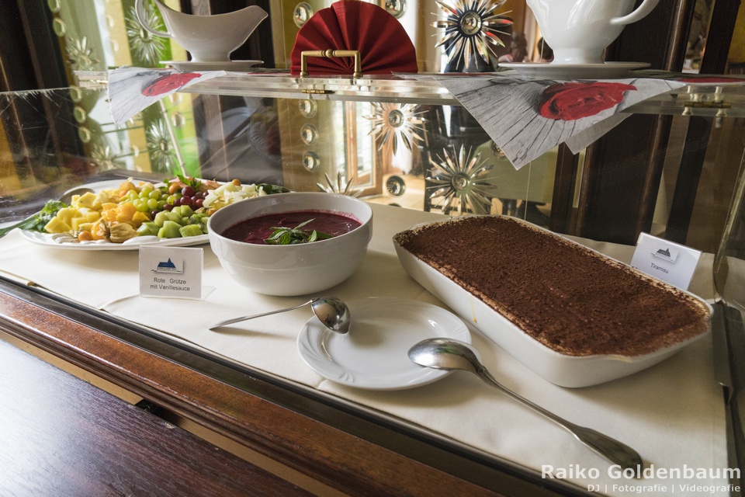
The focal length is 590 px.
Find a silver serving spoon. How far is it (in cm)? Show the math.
Pixel: (472, 364)
Opposite edges: (418, 343), (639, 464)
Apparent size = sqrt((639 - 418)^2 + (464 - 343)^2) = 252 px
Actual size: about 25.2 cm
Depth = focal length * actual size / apparent size = 590 * 25.2 / 252 = 59.0 cm
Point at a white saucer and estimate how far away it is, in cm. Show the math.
Pixel: (379, 343)
Opposite edges: (300, 356), (466, 328)
Apparent size = sqrt((466 - 300)^2 + (356 - 328)^2) = 168 px
Actual size: about 18.9 cm
Depth = focal length * actual size / apparent size = 590 * 18.9 / 168 = 66.4 cm
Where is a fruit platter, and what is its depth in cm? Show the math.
Pixel: (139, 213)
Opposite edges: (22, 231), (285, 189)
Apparent size = sqrt((285 - 22)^2 + (231 - 189)^2) = 266 px
Actual size: about 44.6 cm
Depth = focal length * actual size / apparent size = 590 * 44.6 / 266 = 98.9 cm
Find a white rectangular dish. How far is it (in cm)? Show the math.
Pixel: (521, 339)
Opposite edges: (396, 251), (647, 367)
Apparent size = sqrt((647 - 396)^2 + (367 - 251)^2) = 277 px
Actual size: about 28.1 cm
Depth = focal length * actual size / apparent size = 590 * 28.1 / 277 = 59.9 cm
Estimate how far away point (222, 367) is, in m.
0.657
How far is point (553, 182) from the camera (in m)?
1.011
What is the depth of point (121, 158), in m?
1.334
